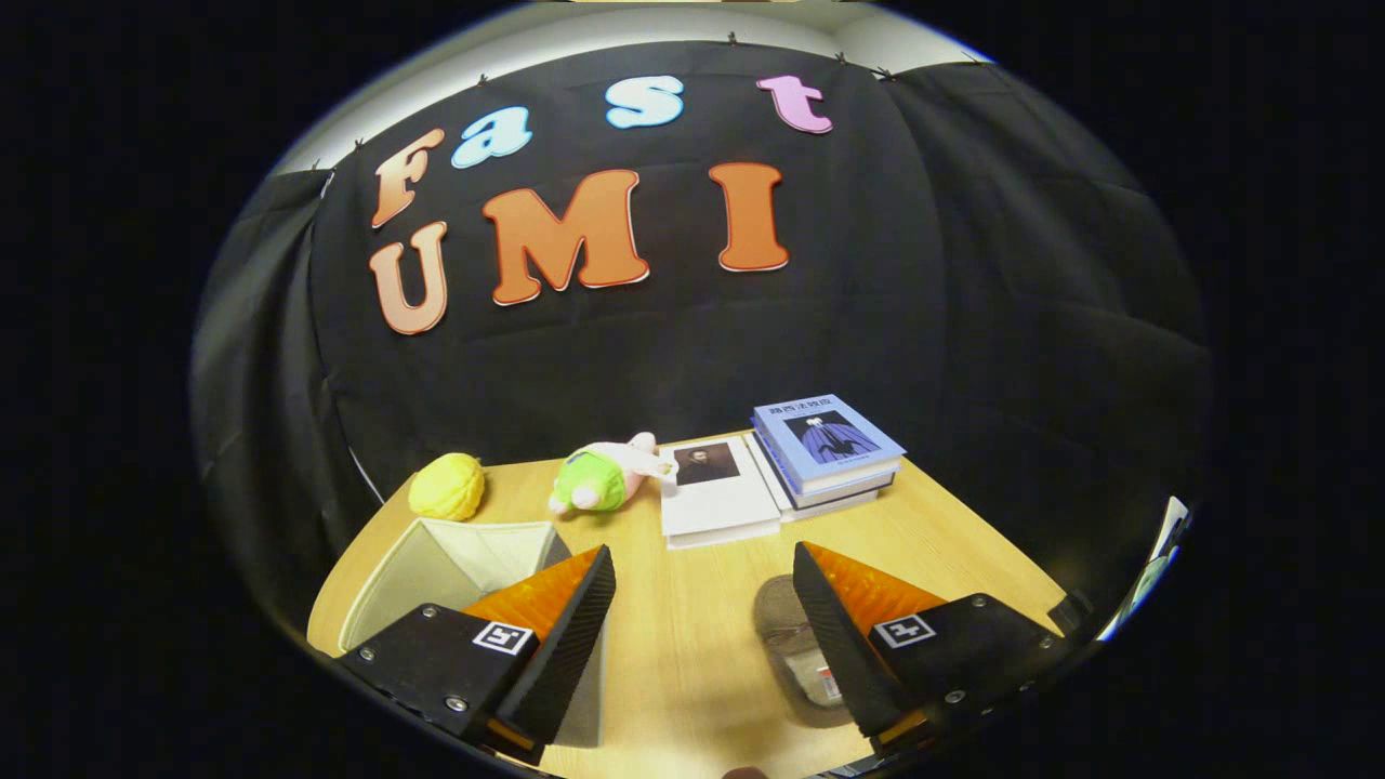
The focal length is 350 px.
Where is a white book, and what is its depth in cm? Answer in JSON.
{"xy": [719, 506], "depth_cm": 47.2}
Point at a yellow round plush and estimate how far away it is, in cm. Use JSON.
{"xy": [449, 483], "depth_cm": 49.5}
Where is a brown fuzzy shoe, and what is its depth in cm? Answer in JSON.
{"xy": [781, 620], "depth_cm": 25.7}
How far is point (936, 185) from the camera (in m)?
0.619
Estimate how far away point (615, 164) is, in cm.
58.6
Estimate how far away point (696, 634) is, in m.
0.301
